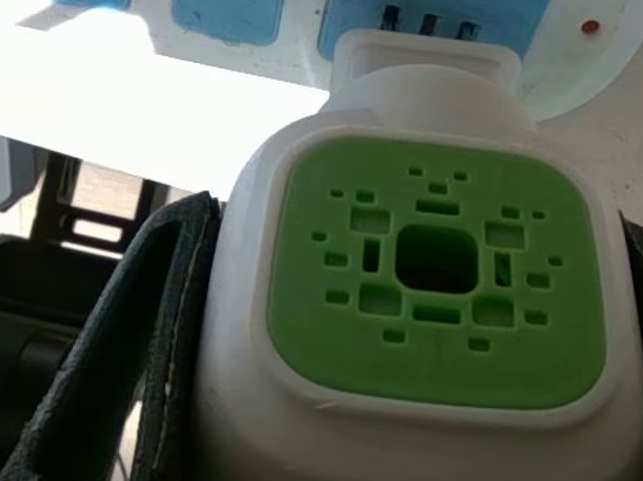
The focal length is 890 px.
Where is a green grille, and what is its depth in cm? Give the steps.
Pixel: (435, 288)
Endpoints: (274, 256), (600, 292)
Size in the image = sqrt((600 - 274)**2 + (292 - 256)**2) = 328 px
Real size ~ 3.8 cm
Depth = focal length * real size / size in the image = 890 * 3.8 / 328 = 10.3 cm
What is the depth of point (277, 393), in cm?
9.5
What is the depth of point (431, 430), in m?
0.10
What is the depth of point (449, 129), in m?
0.12
